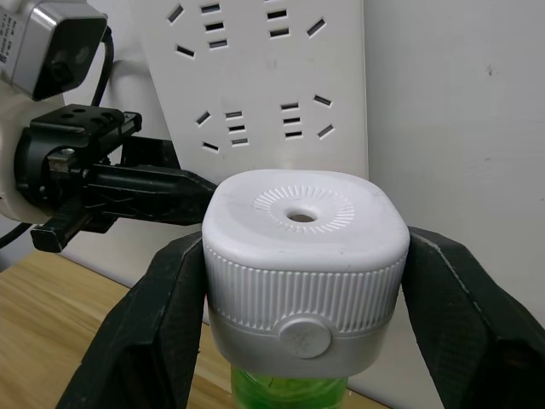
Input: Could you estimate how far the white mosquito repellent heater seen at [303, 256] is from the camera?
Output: 3in
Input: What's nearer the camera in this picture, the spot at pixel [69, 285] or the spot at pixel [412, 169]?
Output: The spot at pixel [412, 169]
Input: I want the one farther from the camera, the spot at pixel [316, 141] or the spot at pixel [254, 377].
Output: The spot at pixel [316, 141]
